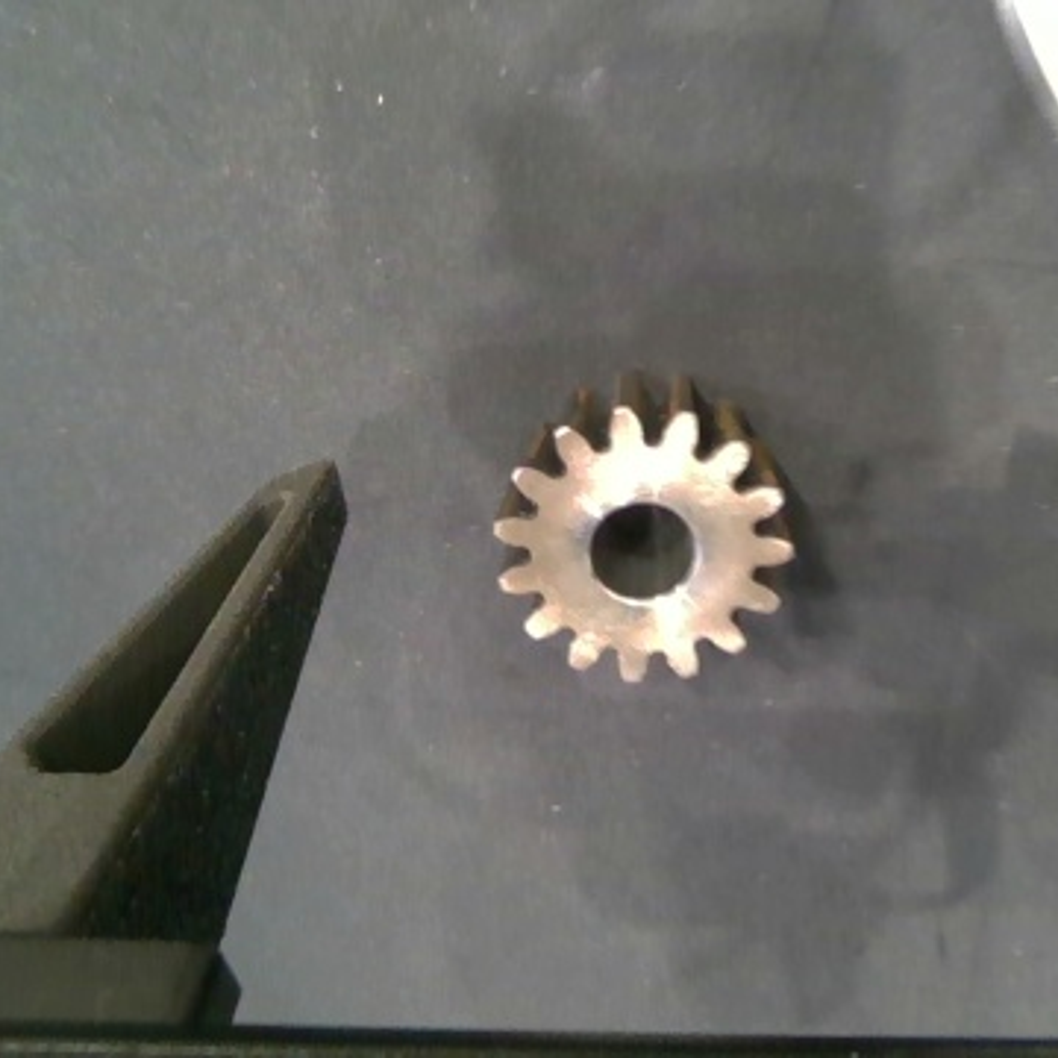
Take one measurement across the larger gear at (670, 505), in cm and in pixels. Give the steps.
Actual size ~ 4.0 cm
Opposite edges: (574, 630), (739, 416)
Size in pixels = sqrt((739 - 574)**2 + (630 - 416)**2) = 270 px
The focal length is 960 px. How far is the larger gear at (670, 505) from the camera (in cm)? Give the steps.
Depth = focal length * actual size / size in pixels = 960 * 4.0 / 270 = 14.2 cm
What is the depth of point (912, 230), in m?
0.145
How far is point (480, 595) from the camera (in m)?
0.167
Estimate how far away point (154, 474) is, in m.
0.159
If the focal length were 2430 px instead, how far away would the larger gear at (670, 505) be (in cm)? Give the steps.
Depth = focal length * actual size / size in pixels = 2430 * 4.0 / 270 = 36.0 cm
